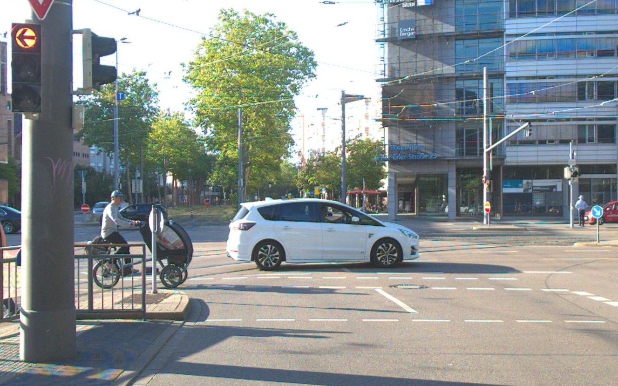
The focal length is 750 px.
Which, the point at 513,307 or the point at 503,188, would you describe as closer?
the point at 513,307

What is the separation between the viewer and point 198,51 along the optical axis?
71.9 m

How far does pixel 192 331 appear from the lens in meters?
9.28

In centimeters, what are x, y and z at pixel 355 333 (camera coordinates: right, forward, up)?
(56, 904, -161)

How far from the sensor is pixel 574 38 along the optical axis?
196 ft

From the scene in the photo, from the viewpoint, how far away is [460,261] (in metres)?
19.5

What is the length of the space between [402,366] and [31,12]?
483cm

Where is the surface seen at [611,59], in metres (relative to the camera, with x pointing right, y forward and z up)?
(23.88, 59.24, 10.02)

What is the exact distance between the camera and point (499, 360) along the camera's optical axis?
24.7ft

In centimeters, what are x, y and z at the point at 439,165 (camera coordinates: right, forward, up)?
(1097, 6324, 217)

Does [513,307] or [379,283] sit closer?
[513,307]

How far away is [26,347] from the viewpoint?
811cm

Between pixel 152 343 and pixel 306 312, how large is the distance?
3016 millimetres

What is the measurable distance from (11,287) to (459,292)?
7.50 metres

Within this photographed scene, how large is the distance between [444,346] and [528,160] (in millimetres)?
54558

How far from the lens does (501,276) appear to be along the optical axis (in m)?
16.0

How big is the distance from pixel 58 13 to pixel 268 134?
69.9 metres

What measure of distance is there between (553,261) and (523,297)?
7425 millimetres

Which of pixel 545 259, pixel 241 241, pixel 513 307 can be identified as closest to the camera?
pixel 513 307

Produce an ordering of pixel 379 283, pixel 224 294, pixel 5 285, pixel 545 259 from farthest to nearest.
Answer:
pixel 545 259 > pixel 379 283 > pixel 224 294 > pixel 5 285

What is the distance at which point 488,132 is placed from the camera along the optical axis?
5829 cm

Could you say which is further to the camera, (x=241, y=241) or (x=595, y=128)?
(x=595, y=128)

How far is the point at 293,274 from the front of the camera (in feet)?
54.3
